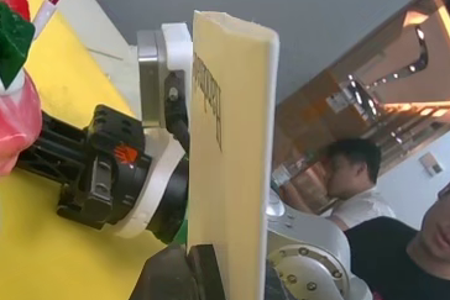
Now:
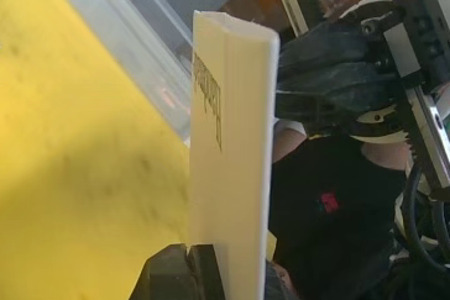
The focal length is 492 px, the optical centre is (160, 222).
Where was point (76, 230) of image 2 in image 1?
[106, 279]
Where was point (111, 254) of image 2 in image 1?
out of view
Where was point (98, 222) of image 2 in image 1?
[126, 277]
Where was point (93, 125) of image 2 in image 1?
hidden
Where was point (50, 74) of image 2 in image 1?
hidden
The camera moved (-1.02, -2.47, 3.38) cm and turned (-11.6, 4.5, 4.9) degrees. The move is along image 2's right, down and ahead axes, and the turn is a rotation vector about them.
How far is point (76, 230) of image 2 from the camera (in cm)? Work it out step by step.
Match in image 1: (106, 279)
Lens distortion: small
Corrected for the turn = (106, 279) rotated by (11.6, -4.5, -4.9) degrees = (68, 185)
Shift in y = 185 - 230 = -45 px
Pixels from centre = 185 - 222 = -37 px
Depth = (focal length * move down - pixels from centre * move ahead) / shift = (492 * (-2.47) - (-37) * 3.38) / (-45) = (-1215.24 - (-125.06)) / (-45) = -1090.18 / (-45) = 24.2 cm
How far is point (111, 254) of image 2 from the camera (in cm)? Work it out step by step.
Match in image 1: out of view, so can't triangulate
Depth by eye: about 26.3 cm
